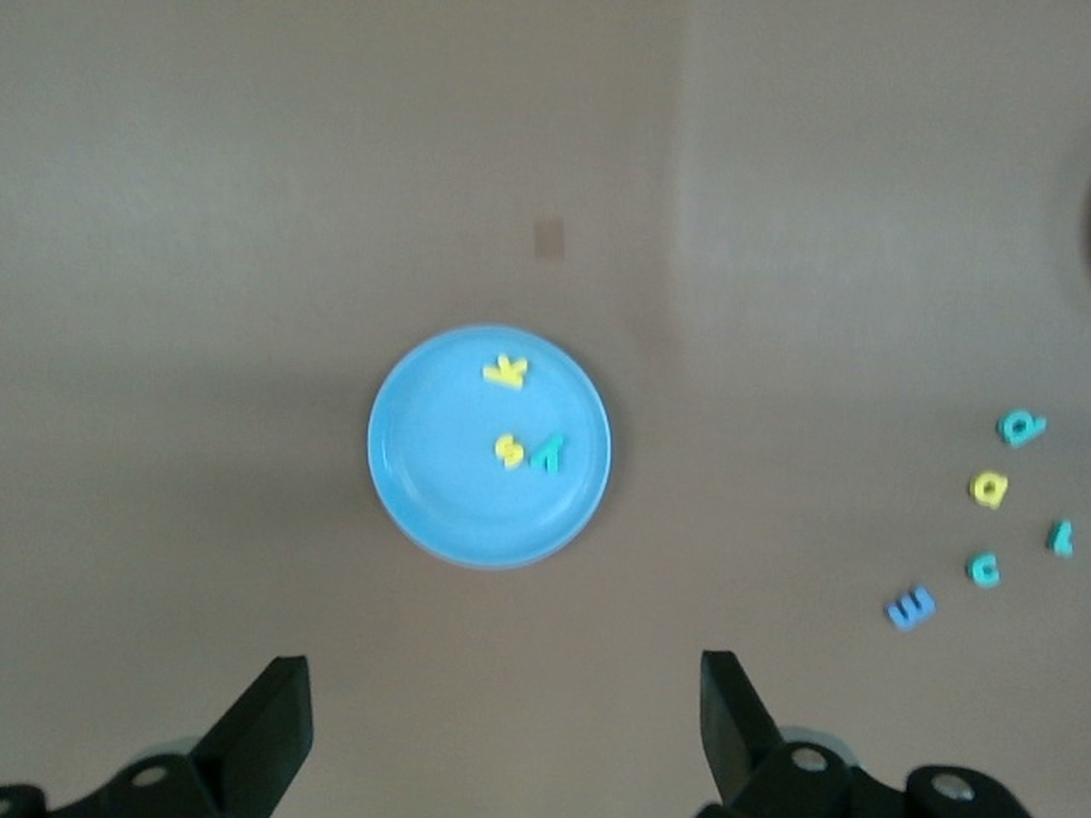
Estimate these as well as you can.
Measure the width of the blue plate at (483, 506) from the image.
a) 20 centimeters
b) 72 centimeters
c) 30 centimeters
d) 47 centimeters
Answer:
a) 20 centimeters
